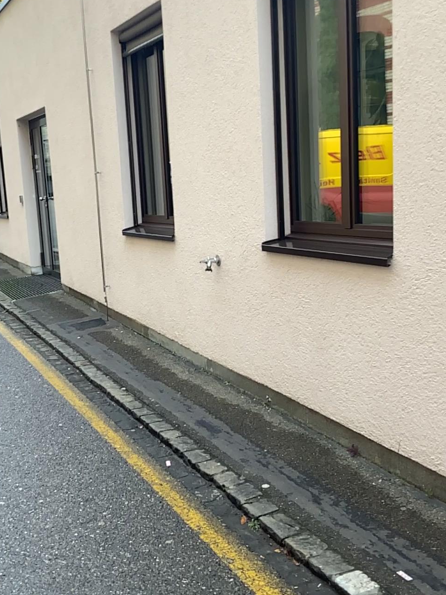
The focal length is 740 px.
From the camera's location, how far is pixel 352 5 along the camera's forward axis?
145 inches

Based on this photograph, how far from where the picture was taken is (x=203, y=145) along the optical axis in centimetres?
496

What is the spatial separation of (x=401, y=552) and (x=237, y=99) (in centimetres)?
280

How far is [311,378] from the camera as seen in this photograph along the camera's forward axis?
164 inches

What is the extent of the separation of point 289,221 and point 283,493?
161 cm

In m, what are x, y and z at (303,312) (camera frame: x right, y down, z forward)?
(0.45, 0.08, 4.14)

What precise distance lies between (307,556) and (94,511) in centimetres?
102

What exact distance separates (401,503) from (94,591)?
1.38 m

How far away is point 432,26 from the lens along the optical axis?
299cm

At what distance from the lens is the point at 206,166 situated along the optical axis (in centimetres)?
497

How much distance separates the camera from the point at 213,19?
4612mm

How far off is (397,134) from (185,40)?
7.25 ft

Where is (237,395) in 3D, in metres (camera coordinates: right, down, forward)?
(0.10, 0.63, 4.78)

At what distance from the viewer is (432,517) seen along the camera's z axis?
315 cm

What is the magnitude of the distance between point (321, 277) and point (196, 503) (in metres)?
1.35

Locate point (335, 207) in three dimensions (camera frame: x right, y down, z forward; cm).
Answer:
(61, -49, 405)

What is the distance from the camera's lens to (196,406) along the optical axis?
4.68 metres

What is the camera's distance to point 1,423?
14.8 feet
